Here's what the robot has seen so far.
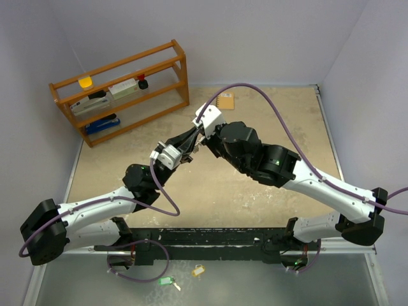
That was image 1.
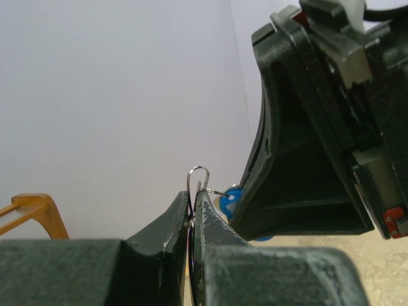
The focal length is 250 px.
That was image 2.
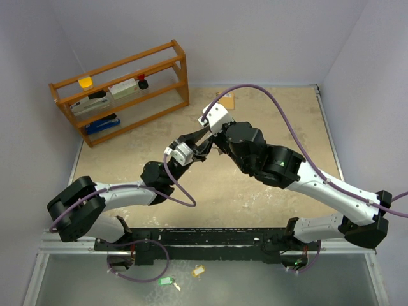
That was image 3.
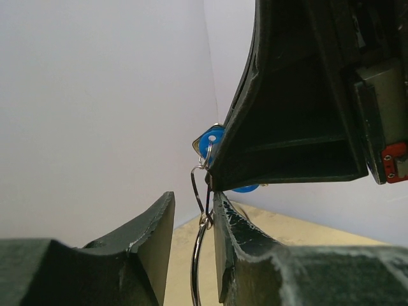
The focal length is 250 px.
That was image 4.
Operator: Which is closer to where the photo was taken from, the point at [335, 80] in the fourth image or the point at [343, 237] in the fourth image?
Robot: point at [335, 80] in the fourth image
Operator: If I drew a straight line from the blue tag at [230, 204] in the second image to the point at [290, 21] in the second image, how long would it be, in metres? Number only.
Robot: 0.100
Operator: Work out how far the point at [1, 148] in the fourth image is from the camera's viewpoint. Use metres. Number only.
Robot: 0.490
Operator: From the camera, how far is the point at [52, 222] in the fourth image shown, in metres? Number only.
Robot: 0.563
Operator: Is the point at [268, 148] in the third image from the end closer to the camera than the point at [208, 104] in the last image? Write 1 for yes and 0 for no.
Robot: 1
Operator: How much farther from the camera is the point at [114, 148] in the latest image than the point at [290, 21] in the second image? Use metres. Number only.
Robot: 0.561
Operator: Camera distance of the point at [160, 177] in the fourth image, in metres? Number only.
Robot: 0.754
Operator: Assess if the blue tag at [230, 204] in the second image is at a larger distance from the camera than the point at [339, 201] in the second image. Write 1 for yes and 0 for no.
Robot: 1
